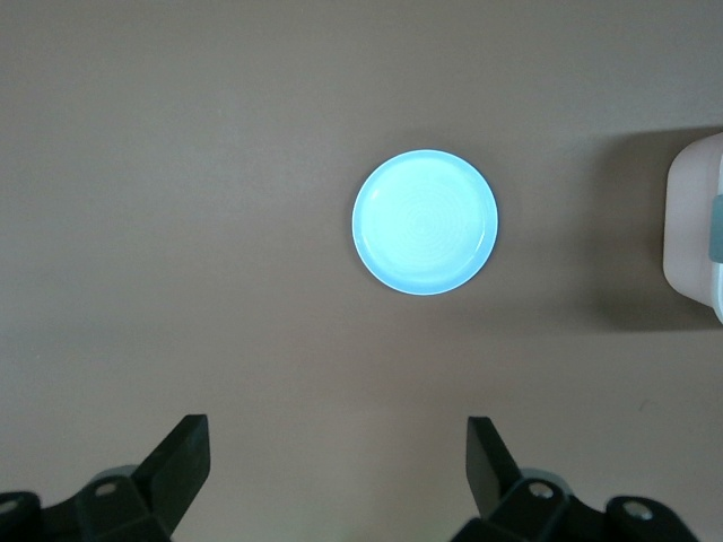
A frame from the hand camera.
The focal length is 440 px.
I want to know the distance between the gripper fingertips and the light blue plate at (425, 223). The fingertips are 43.8 cm from the light blue plate at (425, 223).
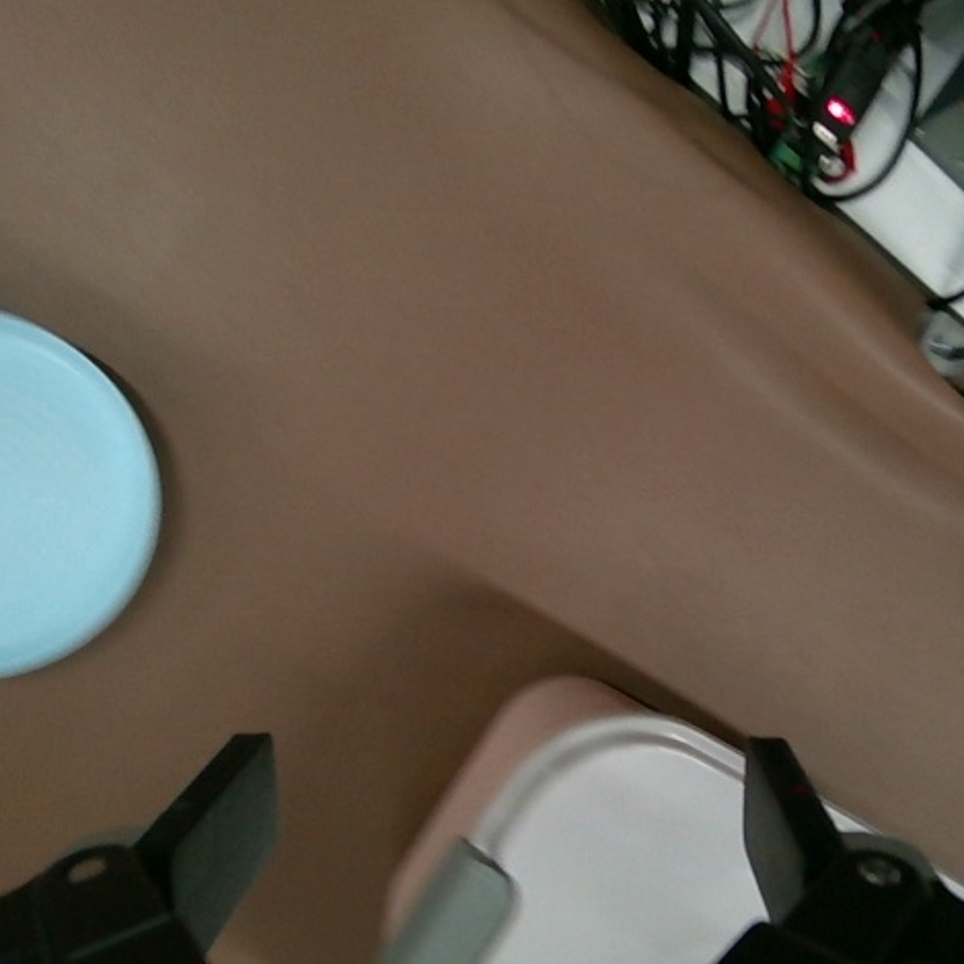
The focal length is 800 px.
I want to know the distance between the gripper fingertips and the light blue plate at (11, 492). The fingertips are 36.5 cm from the light blue plate at (11, 492).
